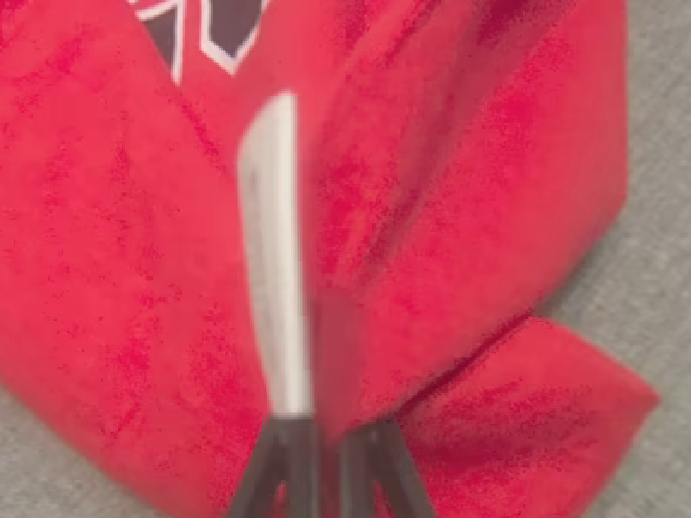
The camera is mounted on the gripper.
Checking point x=492, y=50 against point x=664, y=510, the one with less depth is point x=664, y=510.
Straight-line distance, point x=492, y=50 to point x=486, y=43: 2 millimeters.
Along the camera's viewing axis, point x=264, y=40 is 154 millimeters out.
A string stretched from point x=84, y=107 to point x=264, y=40 would measure 36 millimeters.
From the look of it, point x=525, y=210 is 141 millimeters from the camera.
The camera is separated from point x=486, y=43 by 159 millimeters.
The range from the camera to point x=523, y=45 is 162 millimeters.
